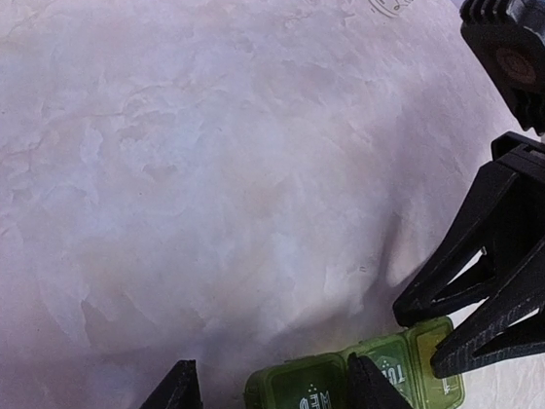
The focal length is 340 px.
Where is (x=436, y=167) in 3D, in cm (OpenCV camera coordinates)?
(10.2, -2.3, 19.6)

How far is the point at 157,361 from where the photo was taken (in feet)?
0.312

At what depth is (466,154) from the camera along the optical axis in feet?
0.736

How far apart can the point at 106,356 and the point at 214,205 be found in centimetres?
6.4

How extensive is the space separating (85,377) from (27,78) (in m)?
0.110

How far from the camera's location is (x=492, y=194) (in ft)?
0.388

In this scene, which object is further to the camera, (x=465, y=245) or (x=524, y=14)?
(x=465, y=245)

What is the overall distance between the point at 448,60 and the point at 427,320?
26.1 centimetres

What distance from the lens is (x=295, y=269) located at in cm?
12.8

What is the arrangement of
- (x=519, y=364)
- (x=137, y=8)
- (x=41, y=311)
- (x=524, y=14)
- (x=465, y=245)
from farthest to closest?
(x=519, y=364) > (x=137, y=8) > (x=465, y=245) > (x=41, y=311) > (x=524, y=14)

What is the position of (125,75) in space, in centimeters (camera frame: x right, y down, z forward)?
(-6.0, -5.2, 12.4)

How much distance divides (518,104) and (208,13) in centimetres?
14.8

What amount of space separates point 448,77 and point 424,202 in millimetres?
153

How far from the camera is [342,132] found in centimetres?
16.7

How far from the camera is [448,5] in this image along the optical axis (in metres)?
0.369

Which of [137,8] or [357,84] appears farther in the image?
[357,84]

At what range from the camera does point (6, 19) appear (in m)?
0.105

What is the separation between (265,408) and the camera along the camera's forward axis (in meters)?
0.082

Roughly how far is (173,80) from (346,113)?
90 mm

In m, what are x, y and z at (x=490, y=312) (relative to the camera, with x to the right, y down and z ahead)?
(0.072, 0.035, 0.094)

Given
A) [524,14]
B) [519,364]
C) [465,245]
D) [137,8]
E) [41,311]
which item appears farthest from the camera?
[519,364]

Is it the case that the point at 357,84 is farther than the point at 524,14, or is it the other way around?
the point at 357,84

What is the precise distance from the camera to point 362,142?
0.172 metres
